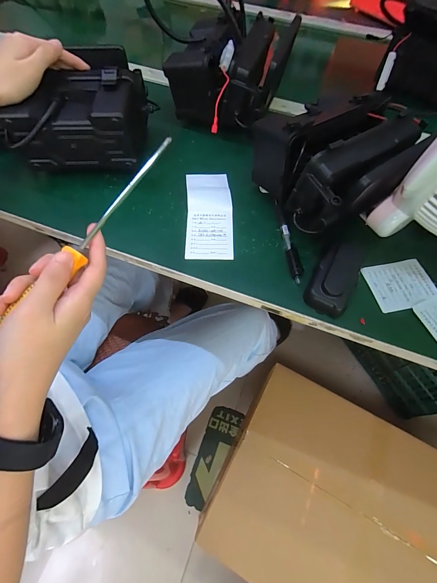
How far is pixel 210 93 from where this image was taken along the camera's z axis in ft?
1.46

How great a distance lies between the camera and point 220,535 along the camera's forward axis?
592 mm

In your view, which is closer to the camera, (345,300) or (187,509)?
(345,300)

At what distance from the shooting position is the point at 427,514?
0.62 m

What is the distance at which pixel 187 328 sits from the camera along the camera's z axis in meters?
0.54

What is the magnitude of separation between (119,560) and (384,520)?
2.227 ft

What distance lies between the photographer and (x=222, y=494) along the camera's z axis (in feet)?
2.09

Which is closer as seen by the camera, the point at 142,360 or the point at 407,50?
the point at 142,360

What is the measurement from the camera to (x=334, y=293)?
33.0 centimetres

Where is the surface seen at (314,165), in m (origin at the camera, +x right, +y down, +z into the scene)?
(0.105, -0.138, 0.310)

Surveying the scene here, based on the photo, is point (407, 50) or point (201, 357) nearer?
point (201, 357)

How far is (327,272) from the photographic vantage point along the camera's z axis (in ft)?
1.13

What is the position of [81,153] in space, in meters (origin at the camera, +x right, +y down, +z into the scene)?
(-0.195, -0.196, 0.400)

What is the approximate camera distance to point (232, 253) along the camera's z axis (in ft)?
1.25

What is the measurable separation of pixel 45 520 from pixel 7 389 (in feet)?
0.72

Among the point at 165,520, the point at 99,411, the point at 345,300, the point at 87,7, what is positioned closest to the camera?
the point at 345,300

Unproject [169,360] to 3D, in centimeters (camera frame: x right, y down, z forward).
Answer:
(-8.1, 11.3, 46.2)

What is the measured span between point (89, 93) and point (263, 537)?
2.800 feet

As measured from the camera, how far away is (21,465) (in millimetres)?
211

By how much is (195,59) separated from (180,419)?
1.811ft

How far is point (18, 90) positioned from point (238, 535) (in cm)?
85.4

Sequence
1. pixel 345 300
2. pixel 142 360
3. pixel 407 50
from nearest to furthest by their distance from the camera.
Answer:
pixel 345 300 < pixel 142 360 < pixel 407 50

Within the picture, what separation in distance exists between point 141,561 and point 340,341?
89.7 centimetres
